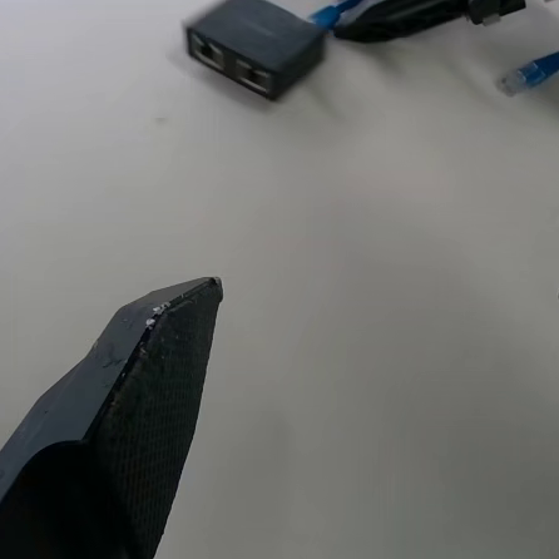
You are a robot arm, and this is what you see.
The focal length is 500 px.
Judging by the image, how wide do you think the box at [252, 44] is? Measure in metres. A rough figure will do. Around 0.05 metres across.
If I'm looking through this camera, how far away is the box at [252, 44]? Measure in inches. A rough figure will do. 9 inches, roughly.
